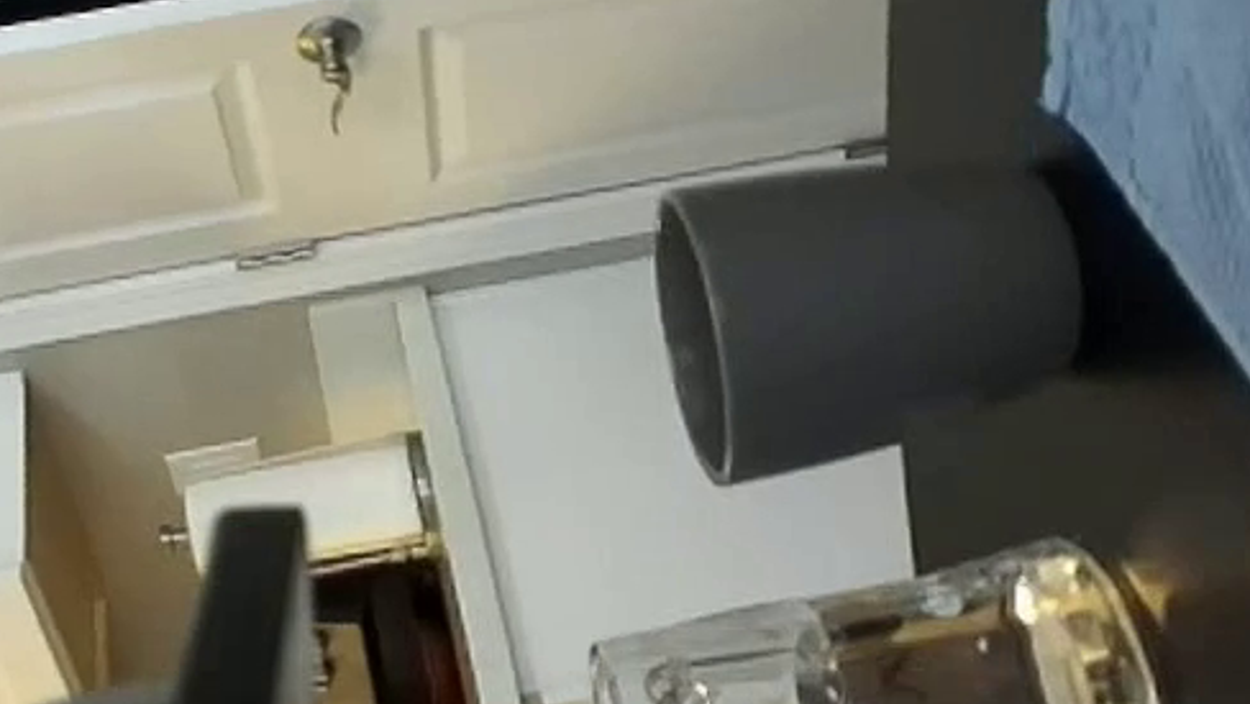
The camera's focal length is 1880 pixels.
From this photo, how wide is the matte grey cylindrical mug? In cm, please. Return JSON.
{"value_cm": 8.0}
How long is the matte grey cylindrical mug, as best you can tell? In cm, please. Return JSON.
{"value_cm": 12.3}
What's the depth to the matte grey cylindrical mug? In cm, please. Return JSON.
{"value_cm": 52.0}
